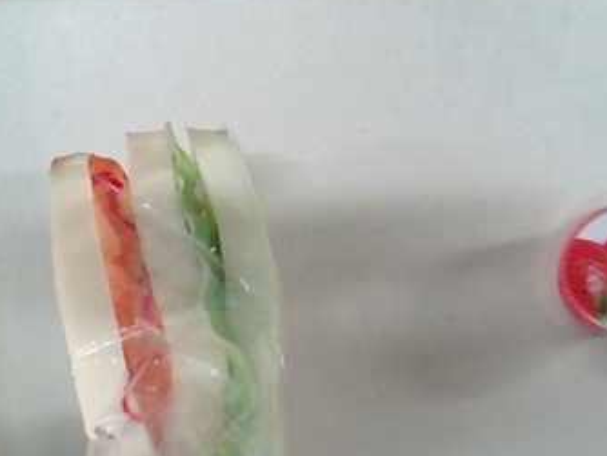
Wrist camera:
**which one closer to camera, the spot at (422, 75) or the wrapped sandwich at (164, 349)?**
The wrapped sandwich

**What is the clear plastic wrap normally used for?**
It is used to cover food and keep it fresh.

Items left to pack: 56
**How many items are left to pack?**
56 items

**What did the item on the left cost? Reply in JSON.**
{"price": null, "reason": "can't tell from the photo"}

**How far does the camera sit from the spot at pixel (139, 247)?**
5.6 in

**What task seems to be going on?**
Probably picking up food items

